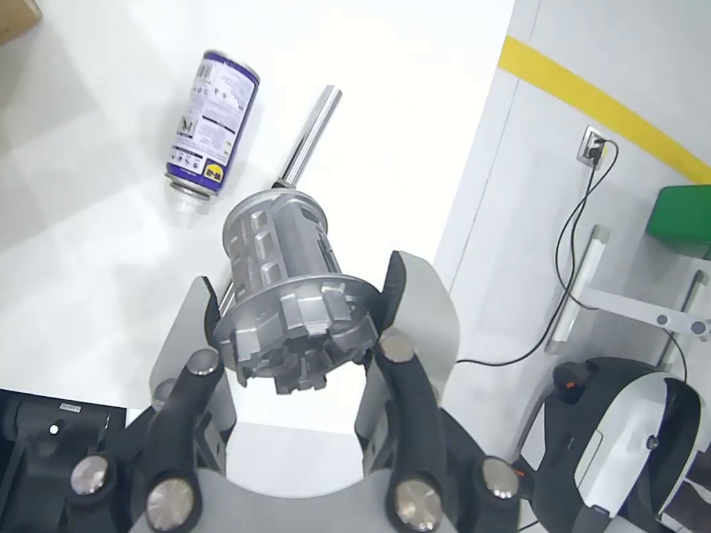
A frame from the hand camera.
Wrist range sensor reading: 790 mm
1. The spray can near (213, 119): how long?
10.1cm
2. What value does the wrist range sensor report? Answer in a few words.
790 mm
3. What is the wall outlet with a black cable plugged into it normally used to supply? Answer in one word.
Electricity
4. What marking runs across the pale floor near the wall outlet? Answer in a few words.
A yellow stripe
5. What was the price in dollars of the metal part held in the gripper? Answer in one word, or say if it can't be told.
Unknown
6. teleop here, will the spray can near (213, 119) fit between the pads at 2cm open?
No
